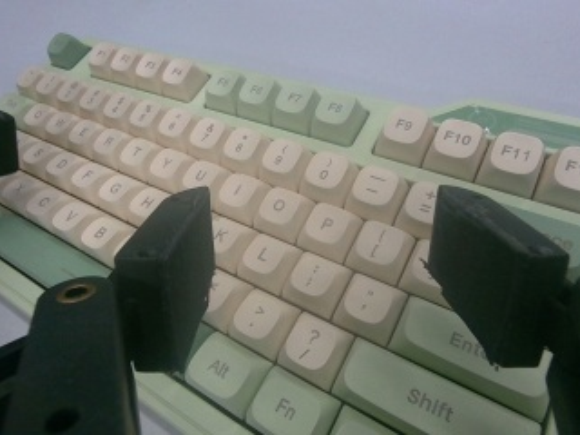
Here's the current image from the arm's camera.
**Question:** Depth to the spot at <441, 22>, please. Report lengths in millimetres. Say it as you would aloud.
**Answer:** two hundred thirty-four millimetres

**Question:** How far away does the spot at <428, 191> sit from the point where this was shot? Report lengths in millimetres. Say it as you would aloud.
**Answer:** one hundred twenty-nine millimetres

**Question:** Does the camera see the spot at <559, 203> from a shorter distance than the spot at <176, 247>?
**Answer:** no

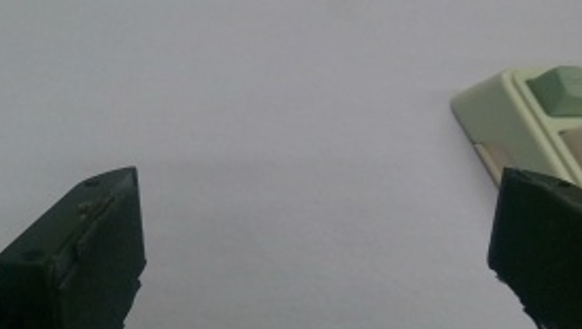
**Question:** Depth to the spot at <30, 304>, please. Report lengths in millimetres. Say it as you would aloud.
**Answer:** sixty-one millimetres

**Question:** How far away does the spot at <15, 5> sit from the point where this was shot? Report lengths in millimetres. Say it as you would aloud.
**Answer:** two hundred nine millimetres

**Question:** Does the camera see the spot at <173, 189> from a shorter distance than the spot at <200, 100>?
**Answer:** yes

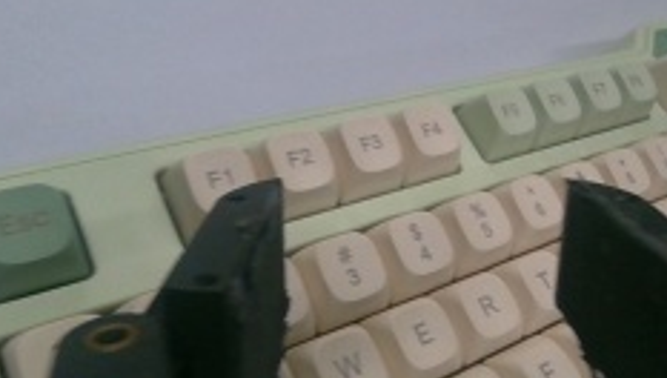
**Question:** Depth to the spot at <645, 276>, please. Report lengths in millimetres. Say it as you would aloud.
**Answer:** seventy-six millimetres

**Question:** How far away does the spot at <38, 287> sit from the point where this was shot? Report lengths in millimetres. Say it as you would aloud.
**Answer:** one hundred fifteen millimetres

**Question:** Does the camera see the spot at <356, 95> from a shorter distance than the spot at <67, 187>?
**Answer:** no

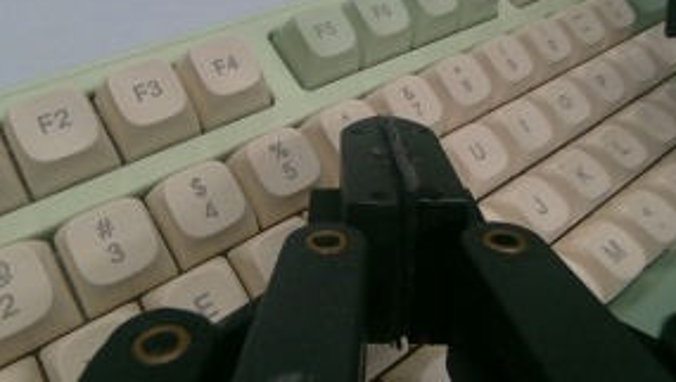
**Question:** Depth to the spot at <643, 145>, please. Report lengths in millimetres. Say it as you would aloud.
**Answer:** one hundred fifty-one millimetres

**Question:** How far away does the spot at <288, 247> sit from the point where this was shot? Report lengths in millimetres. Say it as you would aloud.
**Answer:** seventy millimetres

